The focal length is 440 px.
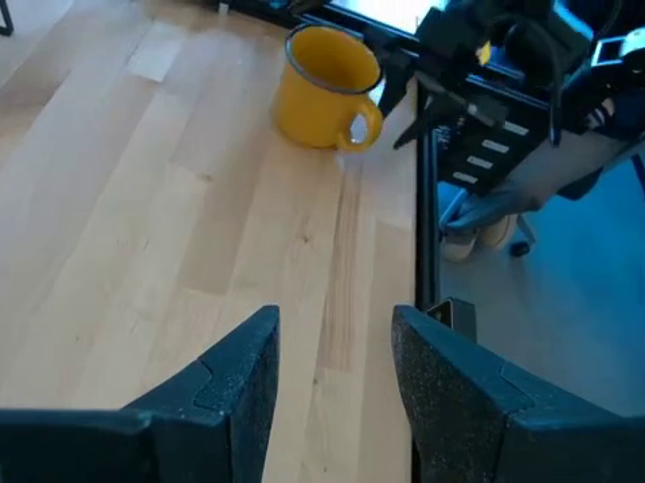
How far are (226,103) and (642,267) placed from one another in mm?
2172

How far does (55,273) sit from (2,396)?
104 millimetres

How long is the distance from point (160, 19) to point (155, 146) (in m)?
0.227

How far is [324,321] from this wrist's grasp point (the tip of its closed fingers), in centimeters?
31.5

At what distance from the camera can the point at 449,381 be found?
7.6cm

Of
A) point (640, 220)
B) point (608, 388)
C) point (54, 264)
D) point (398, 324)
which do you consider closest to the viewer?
point (398, 324)

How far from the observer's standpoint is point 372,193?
0.526 meters

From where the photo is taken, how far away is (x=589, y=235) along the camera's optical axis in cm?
202.1

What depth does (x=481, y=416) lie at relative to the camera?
65 mm

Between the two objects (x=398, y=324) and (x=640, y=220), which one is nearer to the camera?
(x=398, y=324)

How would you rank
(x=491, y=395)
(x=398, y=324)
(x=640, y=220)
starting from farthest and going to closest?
(x=640, y=220) > (x=398, y=324) > (x=491, y=395)

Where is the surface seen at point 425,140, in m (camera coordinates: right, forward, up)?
(0.139, 0.607, 0.139)

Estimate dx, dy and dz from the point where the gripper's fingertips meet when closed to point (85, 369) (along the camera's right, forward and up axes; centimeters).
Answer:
(-19.1, 22.0, -8.1)

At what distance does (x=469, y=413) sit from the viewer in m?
0.069

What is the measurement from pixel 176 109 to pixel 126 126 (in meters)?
0.063

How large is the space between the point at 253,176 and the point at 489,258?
57.82 inches

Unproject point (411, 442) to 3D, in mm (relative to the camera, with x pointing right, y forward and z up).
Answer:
(79, 389, -179)

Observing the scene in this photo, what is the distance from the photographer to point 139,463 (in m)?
0.035

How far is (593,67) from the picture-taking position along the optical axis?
0.668 m

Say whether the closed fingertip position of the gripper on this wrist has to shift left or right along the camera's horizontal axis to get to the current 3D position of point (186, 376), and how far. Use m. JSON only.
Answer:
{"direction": "left", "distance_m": 0.024}

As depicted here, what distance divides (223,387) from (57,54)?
0.563m

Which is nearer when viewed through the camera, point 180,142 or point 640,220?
point 180,142

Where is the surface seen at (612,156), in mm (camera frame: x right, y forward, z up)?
(827, 1295, 245)

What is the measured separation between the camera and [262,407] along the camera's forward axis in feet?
0.262

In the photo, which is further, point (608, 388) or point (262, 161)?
point (608, 388)

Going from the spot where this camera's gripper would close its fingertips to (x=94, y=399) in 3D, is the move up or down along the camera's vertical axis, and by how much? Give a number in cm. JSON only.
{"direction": "down", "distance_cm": 10.2}

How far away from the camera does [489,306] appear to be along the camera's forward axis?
1.617 meters
